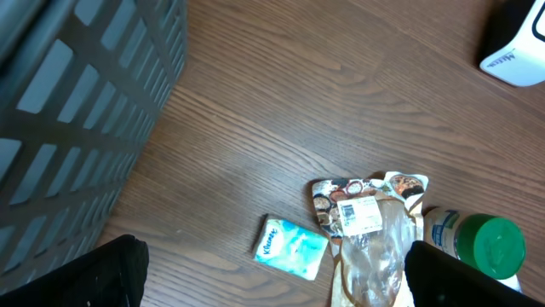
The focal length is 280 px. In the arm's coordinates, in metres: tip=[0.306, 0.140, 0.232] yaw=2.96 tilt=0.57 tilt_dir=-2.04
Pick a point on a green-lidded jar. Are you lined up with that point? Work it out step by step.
Green-lidded jar: at (479, 238)
Spot straight below the gripper: (236, 199)
Gap right in the picture ≈ 0.251 m
Gap up in the picture ≈ -0.035 m
Picture right, in the arm's axes = (cos(yaw), sin(yaw)) = (cos(2.96), sin(2.96)) = (-0.984, 0.181)
Picture up, in the arm's axes = (-sin(yaw), cos(yaw)) = (-0.181, -0.984)
Move = gap right × picture right + gap up × picture up = 0.251 × (-0.984, 0.181) + (-0.035) × (-0.181, -0.984) = (-0.241, 0.080) m
New position = tip + move = (0.306, 0.140) + (-0.241, 0.080) = (0.065, 0.220) m
Distance to move = √((-0.241)² + 0.080²) = 0.254 m
Lined up (within 0.02 m)? 0.254 ≥ 0.02, so no
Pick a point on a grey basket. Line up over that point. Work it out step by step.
Grey basket: at (61, 80)
Spot straight below the gripper: (236, 199)
Gap right in the picture ≈ -0.081 m
Gap up in the picture ≈ 0.062 m
Picture right, in the arm's axes = (cos(yaw), sin(yaw)) = (cos(2.96), sin(2.96)) = (-0.984, 0.181)
Picture up, in the arm's axes = (-sin(yaw), cos(yaw)) = (-0.181, -0.984)
Move = gap right × picture right + gap up × picture up = -0.081 × (-0.984, 0.181) + 0.062 × (-0.181, -0.984) = (0.068, -0.076) m
New position = tip + move = (0.306, 0.140) + (0.068, -0.076) = (0.374, 0.064) m
Distance to move = √(0.068² + (-0.076)²) = 0.102 m
Lined up already (within 0.02 m)? 0.102 ≥ 0.02, so no
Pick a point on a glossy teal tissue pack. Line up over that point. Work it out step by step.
Glossy teal tissue pack: at (290, 247)
Spot straight below the gripper: (236, 199)
Gap right in the picture ≈ 0.060 m
Gap up in the picture ≈ -0.052 m
Picture right, in the arm's axes = (cos(yaw), sin(yaw)) = (cos(2.96), sin(2.96)) = (-0.984, 0.181)
Picture up, in the arm's axes = (-sin(yaw), cos(yaw)) = (-0.181, -0.984)
Move = gap right × picture right + gap up × picture up = 0.060 × (-0.984, 0.181) + (-0.052) × (-0.181, -0.984) = (-0.050, 0.062) m
New position = tip + move = (0.306, 0.140) + (-0.050, 0.062) = (0.256, 0.202) m
Distance to move = √((-0.050)² + 0.062²) = 0.080 m
Lined up already (within 0.02 m)? 0.080 ≥ 0.02, so no
